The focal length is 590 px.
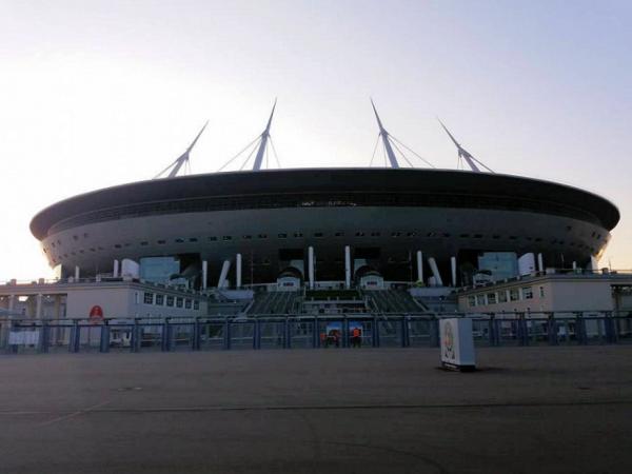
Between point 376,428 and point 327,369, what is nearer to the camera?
point 376,428

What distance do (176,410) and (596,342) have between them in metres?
29.6

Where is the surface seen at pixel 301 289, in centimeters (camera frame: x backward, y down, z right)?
(-7556, 666, -182)

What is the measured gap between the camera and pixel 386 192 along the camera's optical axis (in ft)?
250

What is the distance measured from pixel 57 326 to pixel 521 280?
38.5m

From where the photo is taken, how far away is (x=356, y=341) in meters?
33.7

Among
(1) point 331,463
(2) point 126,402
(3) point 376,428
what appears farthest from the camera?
(2) point 126,402

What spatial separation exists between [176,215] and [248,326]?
46.4 metres

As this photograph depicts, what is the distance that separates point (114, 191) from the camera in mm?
78250

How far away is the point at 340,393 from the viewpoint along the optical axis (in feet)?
38.2

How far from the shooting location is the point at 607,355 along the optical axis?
2178 cm

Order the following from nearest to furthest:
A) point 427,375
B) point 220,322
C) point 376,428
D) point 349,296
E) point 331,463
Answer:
point 331,463, point 376,428, point 427,375, point 220,322, point 349,296

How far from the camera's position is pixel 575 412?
878 centimetres

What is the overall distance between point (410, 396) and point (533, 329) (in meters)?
24.7

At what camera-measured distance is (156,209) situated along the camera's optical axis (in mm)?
79625

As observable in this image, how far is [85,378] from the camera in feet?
52.7

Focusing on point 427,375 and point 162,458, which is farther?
point 427,375

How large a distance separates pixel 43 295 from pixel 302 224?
33476mm

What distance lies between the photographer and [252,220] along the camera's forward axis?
252 ft

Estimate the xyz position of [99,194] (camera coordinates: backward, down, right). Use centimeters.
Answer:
(-7906, -570, -2892)

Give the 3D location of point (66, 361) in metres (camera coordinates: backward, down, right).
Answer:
(-23.89, 5.04, -10.06)

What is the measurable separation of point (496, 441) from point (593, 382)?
22.4 ft
